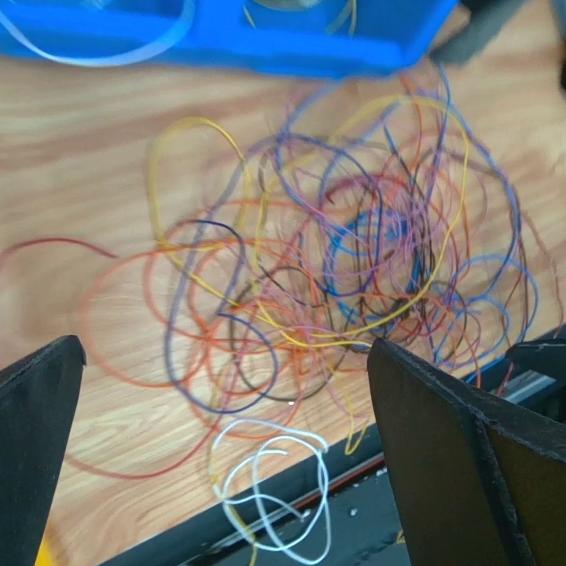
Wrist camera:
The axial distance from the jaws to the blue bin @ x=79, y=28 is 18.7 centimeters.
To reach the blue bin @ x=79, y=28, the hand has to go left.
